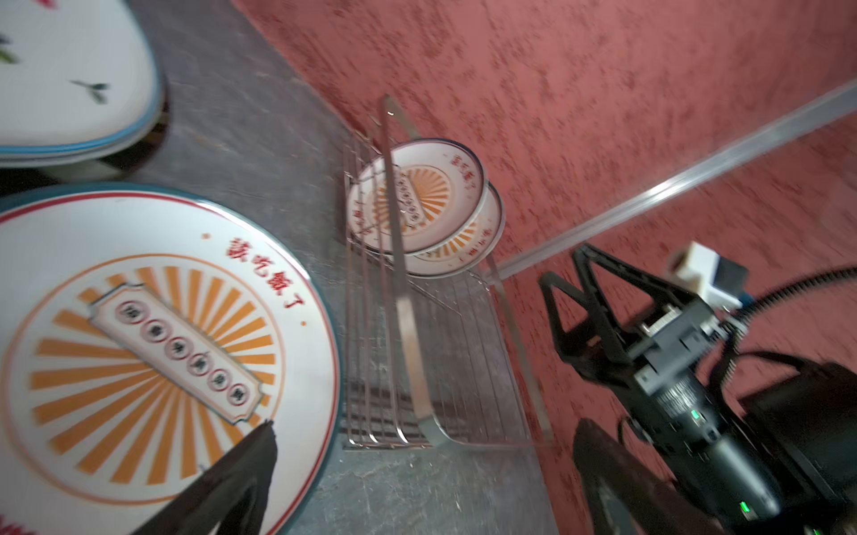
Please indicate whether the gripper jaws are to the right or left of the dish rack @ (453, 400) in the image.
left

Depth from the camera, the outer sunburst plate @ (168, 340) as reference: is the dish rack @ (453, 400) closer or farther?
farther

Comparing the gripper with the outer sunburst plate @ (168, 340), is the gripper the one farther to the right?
Yes

